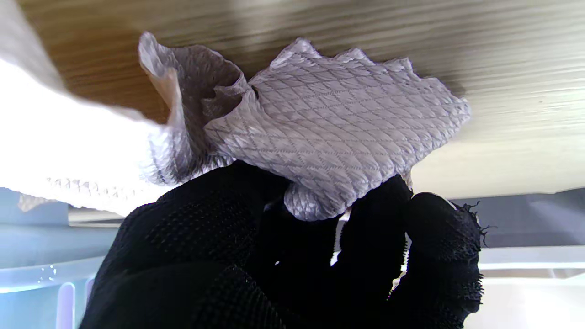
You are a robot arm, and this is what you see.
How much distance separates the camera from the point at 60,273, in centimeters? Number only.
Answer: 15.5
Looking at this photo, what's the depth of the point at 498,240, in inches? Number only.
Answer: 16.8
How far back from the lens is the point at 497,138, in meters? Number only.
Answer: 0.149
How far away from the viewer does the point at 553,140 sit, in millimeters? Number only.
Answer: 151
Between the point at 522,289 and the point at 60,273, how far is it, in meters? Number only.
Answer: 0.608
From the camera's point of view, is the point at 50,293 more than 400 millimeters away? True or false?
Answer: false
